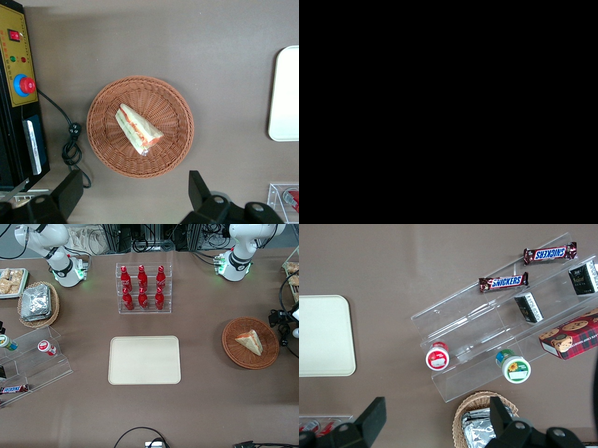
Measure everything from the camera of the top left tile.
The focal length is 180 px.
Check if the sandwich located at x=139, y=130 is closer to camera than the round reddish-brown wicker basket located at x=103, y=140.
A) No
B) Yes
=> B
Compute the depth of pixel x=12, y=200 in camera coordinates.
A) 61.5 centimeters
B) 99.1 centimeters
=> A
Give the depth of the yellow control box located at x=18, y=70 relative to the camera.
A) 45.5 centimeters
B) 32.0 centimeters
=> A
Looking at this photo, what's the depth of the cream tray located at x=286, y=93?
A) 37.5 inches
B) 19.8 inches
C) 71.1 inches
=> B
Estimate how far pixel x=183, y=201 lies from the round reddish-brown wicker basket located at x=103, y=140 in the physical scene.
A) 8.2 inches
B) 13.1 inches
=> B
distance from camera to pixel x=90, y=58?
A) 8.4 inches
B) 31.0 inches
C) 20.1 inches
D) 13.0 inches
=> C
